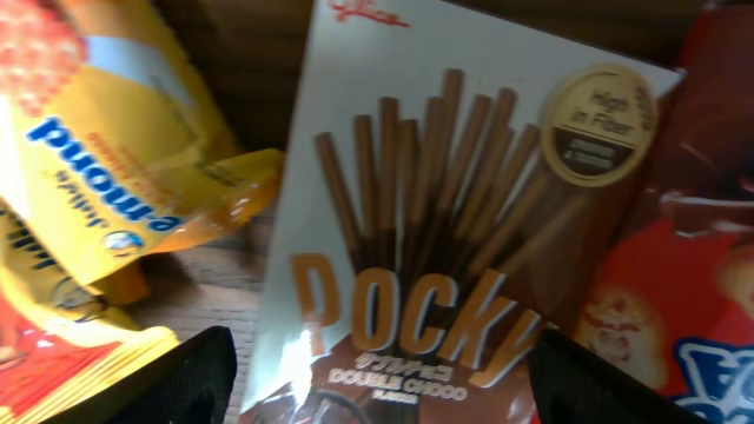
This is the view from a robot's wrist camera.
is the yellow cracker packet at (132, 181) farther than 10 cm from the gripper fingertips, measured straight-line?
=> no
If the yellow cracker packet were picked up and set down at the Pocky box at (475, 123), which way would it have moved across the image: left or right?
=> right
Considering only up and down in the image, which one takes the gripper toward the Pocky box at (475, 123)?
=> up
